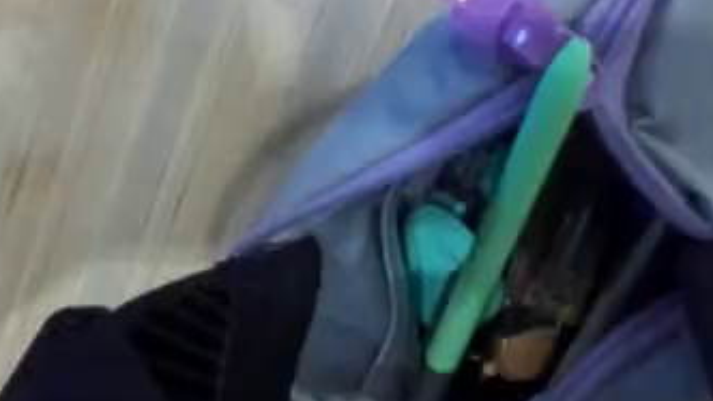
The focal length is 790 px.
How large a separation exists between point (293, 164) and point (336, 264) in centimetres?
8.9

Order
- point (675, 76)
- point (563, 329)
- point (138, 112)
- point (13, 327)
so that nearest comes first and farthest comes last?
point (675, 76), point (563, 329), point (138, 112), point (13, 327)

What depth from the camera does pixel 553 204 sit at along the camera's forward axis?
20.9cm

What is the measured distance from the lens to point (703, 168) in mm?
203

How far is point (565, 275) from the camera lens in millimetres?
207

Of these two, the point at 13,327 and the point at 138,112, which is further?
the point at 13,327

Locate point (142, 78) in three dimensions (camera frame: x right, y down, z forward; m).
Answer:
(-0.076, -0.045, 0.303)

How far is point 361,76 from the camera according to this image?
279mm

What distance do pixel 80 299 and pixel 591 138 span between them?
0.720 ft

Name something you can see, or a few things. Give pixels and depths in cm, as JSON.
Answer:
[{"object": "green pen", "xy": [510, 219], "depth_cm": 19.1}, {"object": "open bag", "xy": [709, 80], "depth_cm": 18.8}]

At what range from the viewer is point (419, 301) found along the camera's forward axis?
214 mm

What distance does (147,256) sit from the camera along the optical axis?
31.9 cm

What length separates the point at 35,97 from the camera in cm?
31.7

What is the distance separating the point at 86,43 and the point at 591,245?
0.655 feet

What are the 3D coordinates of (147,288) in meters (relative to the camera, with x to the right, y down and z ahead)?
(-0.079, 0.034, 0.322)

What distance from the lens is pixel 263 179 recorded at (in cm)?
29.8

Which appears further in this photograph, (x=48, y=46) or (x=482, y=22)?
(x=48, y=46)

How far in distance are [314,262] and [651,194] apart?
8.8cm
